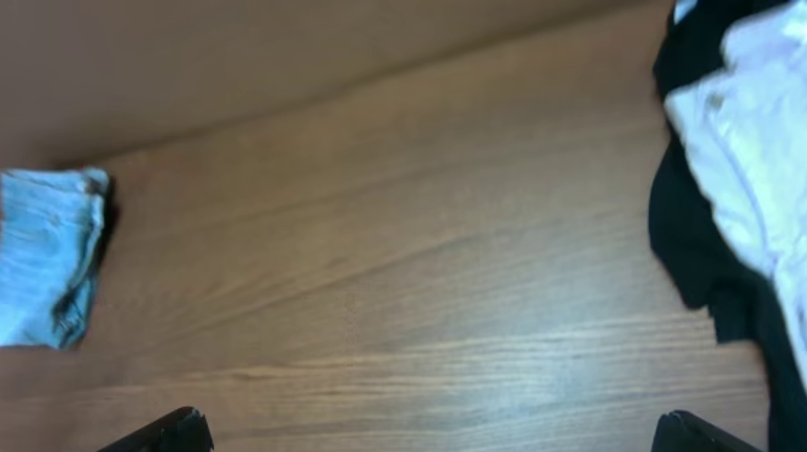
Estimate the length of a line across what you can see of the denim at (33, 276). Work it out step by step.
Actual size ≈ 25.9 cm
Edge pixels: (24, 344), (47, 173)
Size in pixels = √((47 - 24)² + (344 - 173)²) = 173 px
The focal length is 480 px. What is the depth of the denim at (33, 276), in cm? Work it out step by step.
Distance from the camera = focal length · actual size / size in pixels = 480 · 25.9 / 173 = 71.9 cm
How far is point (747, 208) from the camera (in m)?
0.425
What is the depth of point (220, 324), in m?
0.621
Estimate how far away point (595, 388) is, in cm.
46.6
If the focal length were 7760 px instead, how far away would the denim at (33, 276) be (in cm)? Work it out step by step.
Distance from the camera = focal length · actual size / size in pixels = 7760 · 25.9 / 173 = 1161.8 cm
